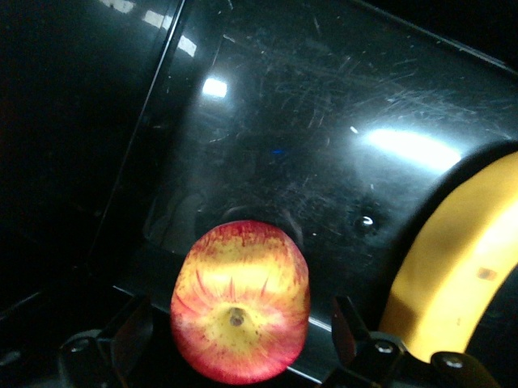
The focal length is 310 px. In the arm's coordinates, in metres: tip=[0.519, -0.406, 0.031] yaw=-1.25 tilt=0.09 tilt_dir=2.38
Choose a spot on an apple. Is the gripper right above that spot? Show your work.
Apple: at (240, 301)
Where the gripper would land: (241, 315)
Error right in the image ≈ 0.004 m
Error up in the image ≈ 0.023 m
Image right, in the arm's axes = (cos(yaw), sin(yaw)) = (cos(-1.25), sin(-1.25)) = (0.315, -0.949)
Image up, in the arm's axes = (-sin(yaw), cos(yaw)) = (0.949, 0.315)
Move = error right × image right + error up × image up = 0.004 × (0.315, -0.949) + 0.023 × (0.949, 0.315) = (0.023, 0.003) m
New position = tip + move = (0.519, -0.406) + (0.023, 0.003) = (0.542, -0.403) m
Distance to move = √(0.023² + 0.003²) = 0.023 m
Lined up (within 0.02 m)? 0.023 ≥ 0.02, so no
